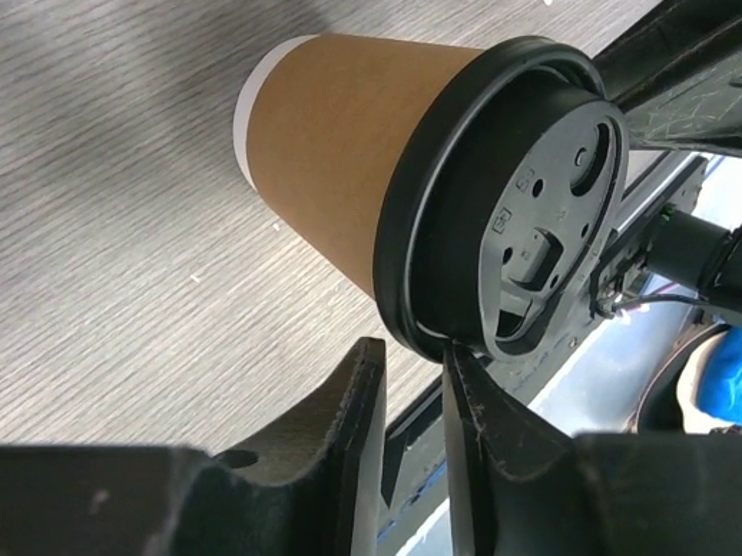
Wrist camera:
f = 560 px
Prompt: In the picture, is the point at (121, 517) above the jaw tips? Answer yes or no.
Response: no

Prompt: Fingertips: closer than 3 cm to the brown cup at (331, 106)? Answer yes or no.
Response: no

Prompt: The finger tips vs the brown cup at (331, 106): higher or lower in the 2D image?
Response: lower

